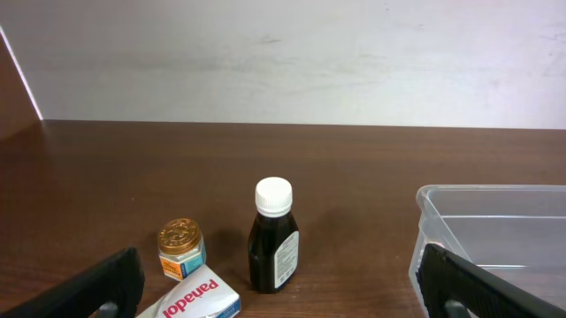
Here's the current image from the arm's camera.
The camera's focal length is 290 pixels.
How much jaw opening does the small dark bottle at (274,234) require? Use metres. Approx. 0.044 m.
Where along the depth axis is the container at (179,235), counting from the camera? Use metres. Approx. 0.264 m.
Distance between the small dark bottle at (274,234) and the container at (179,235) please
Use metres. Approx. 0.093 m.
